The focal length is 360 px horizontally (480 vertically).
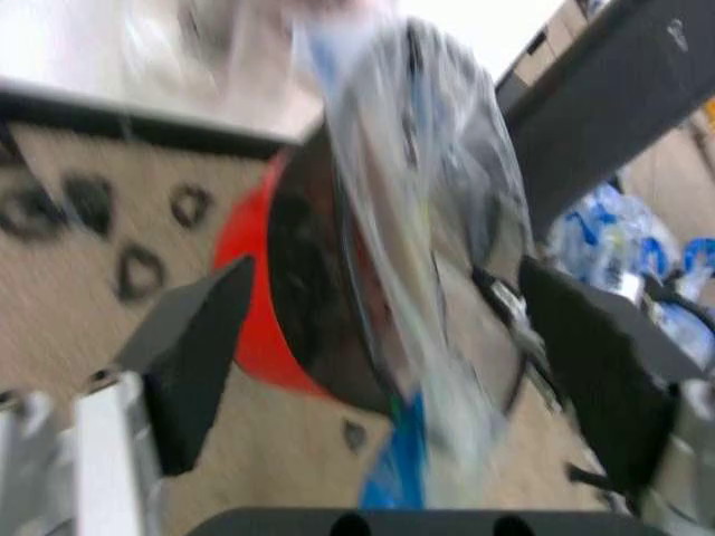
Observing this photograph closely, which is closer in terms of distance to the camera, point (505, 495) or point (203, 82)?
point (203, 82)

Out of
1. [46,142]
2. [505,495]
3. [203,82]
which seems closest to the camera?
[203,82]

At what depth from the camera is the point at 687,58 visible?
596 mm

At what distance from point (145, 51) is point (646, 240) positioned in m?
1.330

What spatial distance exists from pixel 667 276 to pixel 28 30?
148.7 centimetres

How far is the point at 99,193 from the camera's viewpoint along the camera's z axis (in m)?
0.484

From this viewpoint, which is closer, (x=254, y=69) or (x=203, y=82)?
(x=203, y=82)

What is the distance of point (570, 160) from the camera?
2.434ft

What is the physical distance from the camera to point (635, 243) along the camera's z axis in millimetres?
1062

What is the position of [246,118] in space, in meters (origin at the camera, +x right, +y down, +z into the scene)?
(-0.170, -0.177, 0.567)

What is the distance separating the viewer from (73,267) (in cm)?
44.0

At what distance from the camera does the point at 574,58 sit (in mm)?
696

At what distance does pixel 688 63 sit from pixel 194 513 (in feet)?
2.923

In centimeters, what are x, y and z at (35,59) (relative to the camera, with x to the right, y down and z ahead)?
(-36.2, -17.9, 40.9)

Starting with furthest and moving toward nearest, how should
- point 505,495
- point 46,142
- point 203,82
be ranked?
point 505,495, point 46,142, point 203,82

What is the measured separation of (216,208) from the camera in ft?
1.885

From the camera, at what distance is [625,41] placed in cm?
63.3

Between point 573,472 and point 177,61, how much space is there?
0.943m

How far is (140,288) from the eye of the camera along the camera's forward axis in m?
0.475

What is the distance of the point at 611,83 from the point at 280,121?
59.9cm

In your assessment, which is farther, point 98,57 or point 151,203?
point 151,203

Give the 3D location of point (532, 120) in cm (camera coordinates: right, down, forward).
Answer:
(37.3, -23.7, 76.1)
